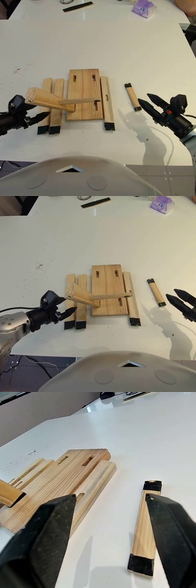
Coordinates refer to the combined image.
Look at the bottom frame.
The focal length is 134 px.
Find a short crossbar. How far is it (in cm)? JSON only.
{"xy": [147, 526], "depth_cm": 15.1}
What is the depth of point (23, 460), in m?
0.50
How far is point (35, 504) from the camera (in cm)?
22.6
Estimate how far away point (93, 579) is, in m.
0.14
